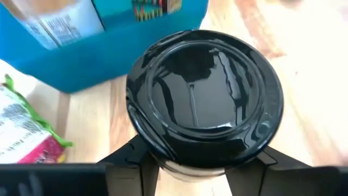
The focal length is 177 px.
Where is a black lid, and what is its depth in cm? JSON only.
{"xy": [204, 103], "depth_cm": 5.8}
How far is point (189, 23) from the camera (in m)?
0.174
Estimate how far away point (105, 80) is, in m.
0.199
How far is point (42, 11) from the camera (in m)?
0.117
